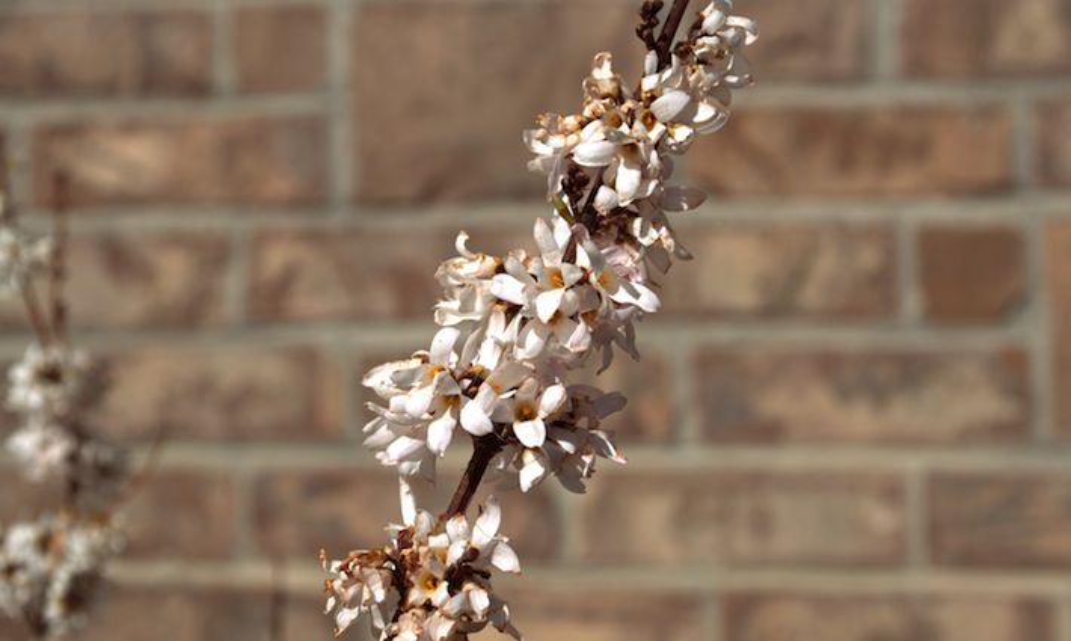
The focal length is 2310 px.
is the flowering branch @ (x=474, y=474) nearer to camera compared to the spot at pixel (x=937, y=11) Yes
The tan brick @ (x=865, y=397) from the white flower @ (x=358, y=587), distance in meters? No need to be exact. 0.7 m
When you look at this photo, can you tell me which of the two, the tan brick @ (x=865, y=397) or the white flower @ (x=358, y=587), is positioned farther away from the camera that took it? The tan brick
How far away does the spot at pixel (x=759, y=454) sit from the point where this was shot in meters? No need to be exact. 1.2 m
